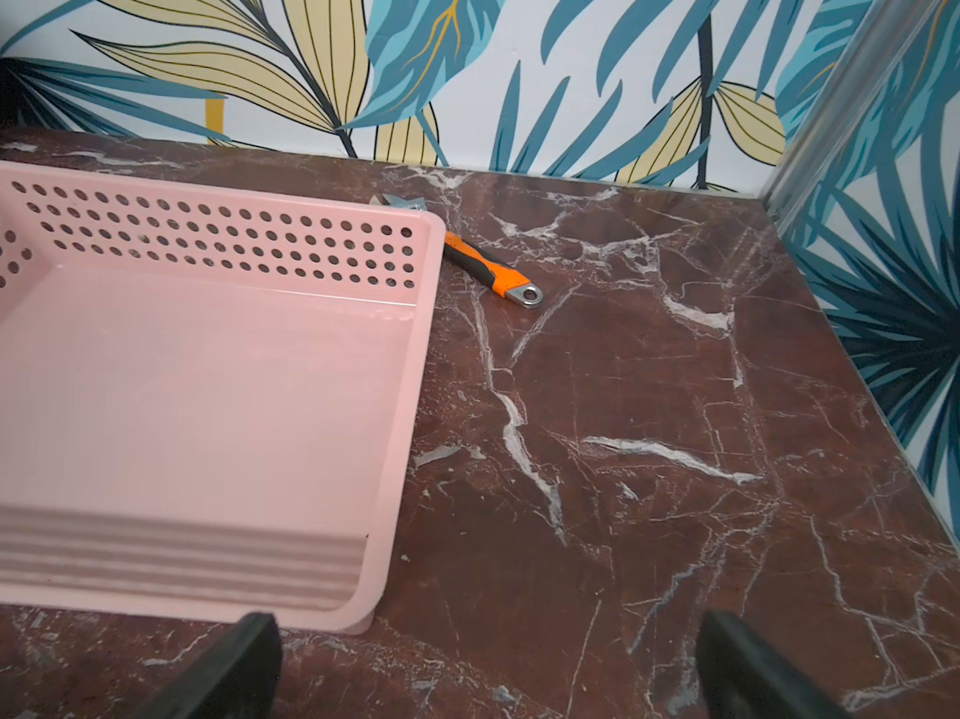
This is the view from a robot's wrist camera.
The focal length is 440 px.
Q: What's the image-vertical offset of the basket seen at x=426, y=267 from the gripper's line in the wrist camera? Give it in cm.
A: up: 2.0
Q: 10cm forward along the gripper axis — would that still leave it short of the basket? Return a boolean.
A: true
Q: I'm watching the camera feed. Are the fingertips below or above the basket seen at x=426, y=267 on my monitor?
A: below
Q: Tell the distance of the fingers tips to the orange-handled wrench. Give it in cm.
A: 33.2
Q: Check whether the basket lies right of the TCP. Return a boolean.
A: false
